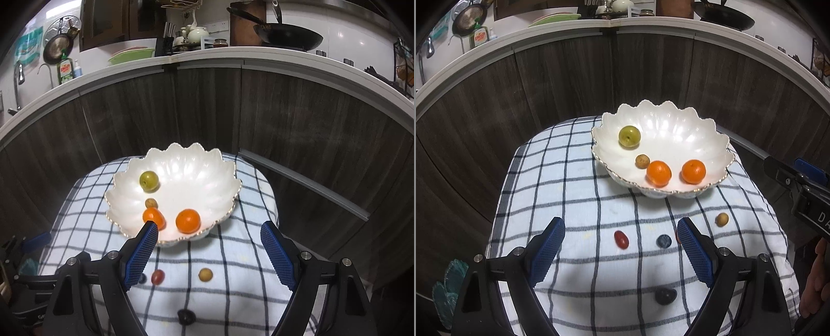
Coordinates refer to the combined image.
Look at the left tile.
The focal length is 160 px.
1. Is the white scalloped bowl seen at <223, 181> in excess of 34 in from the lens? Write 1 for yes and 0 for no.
0
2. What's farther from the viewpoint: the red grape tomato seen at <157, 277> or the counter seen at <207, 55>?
The counter.
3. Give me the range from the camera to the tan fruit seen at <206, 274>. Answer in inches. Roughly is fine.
8 in.
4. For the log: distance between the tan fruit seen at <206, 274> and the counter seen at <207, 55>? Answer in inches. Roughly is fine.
25 in.
